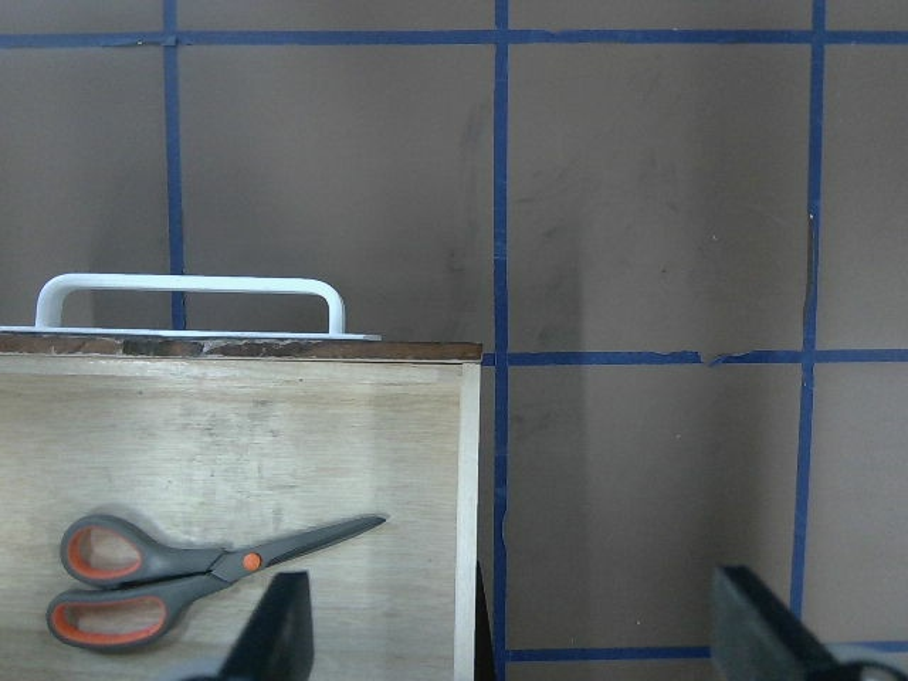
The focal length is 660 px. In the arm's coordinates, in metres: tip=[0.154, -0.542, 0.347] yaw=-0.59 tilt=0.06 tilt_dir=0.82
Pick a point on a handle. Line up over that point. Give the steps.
Handle: pixel (48, 312)
Spot straight below the gripper: (476, 434)
Gap right in the image ~ -0.234 m
Gap up in the image ~ 0.072 m
Image right, in the arm's axes = (cos(yaw), sin(yaw)) = (cos(-0.59), sin(-0.59)) = (0.831, -0.556)
Image up, in the arm's axes = (-sin(yaw), cos(yaw)) = (0.556, 0.831)
Move = gap right * image right + gap up * image up = -0.234 * (0.831, -0.556) + 0.072 * (0.556, 0.831) = (-0.154, 0.190) m
Target = tip + move = (0.154, -0.542) + (-0.154, 0.190) = (0.000, -0.352) m
Length of the move = sqrt((-0.154)**2 + 0.190**2) = 0.245 m
Lined up already (within 0.02 m)? 0.245 >= 0.02, so no
